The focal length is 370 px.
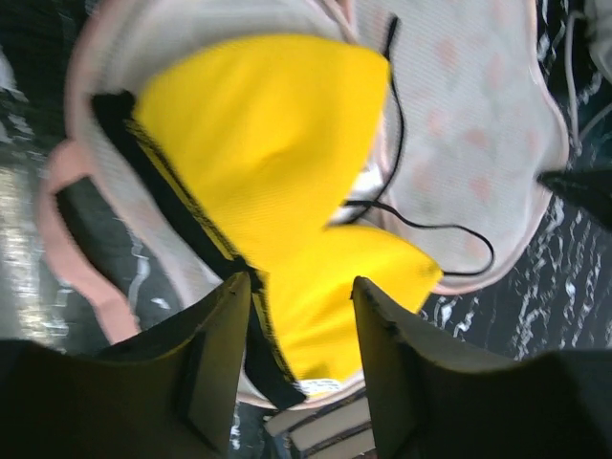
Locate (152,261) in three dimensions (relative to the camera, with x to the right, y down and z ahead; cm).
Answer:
(-9.8, 1.8, 23.6)

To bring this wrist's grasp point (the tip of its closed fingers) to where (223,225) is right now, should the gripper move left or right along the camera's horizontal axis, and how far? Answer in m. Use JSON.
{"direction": "left", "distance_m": 0.046}

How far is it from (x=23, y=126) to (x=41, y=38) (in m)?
0.04

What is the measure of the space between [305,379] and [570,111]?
386 millimetres

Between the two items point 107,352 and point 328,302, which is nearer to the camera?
point 107,352

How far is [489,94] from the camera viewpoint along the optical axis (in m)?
0.32

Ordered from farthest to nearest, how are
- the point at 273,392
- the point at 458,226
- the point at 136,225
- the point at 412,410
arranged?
the point at 458,226, the point at 273,392, the point at 136,225, the point at 412,410

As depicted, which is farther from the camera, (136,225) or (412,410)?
(136,225)

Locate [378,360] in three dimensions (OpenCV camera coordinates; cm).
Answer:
(1.9, 3.4, 9.8)

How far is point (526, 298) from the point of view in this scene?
465 mm

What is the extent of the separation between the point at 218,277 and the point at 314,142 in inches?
4.16

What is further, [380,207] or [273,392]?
[380,207]

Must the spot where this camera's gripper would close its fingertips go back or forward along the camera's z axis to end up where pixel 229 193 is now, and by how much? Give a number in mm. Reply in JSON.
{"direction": "forward", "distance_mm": 58}

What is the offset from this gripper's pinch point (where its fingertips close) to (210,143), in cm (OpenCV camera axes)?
(-4.8, -6.6, 4.4)

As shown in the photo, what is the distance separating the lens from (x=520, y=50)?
328 millimetres

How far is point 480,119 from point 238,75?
23.4cm

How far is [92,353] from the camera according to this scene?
23.5 cm

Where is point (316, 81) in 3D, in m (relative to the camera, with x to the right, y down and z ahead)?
(0.005, -0.085, 0.208)

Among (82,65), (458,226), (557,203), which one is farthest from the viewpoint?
(557,203)

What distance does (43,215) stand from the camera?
202 mm

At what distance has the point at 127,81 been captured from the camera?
7.47 inches

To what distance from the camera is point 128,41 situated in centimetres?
18.3

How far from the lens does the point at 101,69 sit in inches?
7.10

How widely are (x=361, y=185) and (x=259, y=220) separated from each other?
0.09 metres

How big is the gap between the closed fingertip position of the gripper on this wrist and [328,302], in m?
0.13

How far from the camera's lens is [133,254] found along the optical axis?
230 millimetres

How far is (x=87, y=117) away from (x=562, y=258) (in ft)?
1.76
